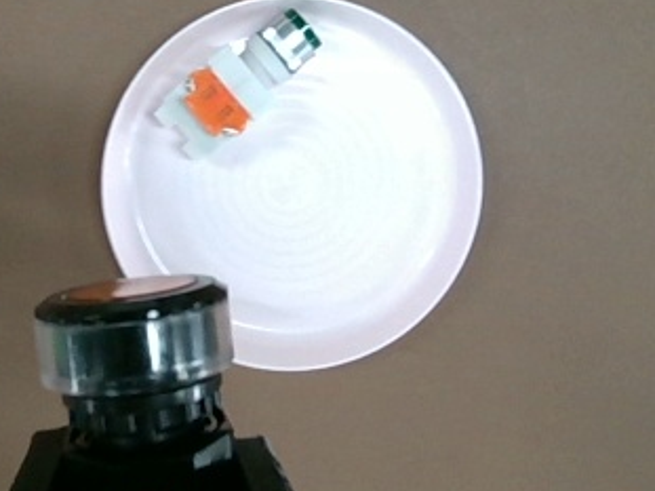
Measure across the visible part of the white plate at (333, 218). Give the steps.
True size ~ 18.5 cm
Edge pixels: (147, 60), (445, 292)
Size in the image = sqrt((445 - 147)**2 + (292 - 60)**2) = 378 px
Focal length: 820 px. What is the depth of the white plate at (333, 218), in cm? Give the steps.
Distance = focal length * true size / size in the image = 820 * 18.5 / 378 = 40.1 cm
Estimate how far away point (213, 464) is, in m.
0.144
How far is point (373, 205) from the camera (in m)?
0.410
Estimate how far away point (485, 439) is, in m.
0.423
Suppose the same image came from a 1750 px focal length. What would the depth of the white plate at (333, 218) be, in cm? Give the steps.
Distance = focal length * true size / size in the image = 1750 * 18.5 / 378 = 85.6 cm
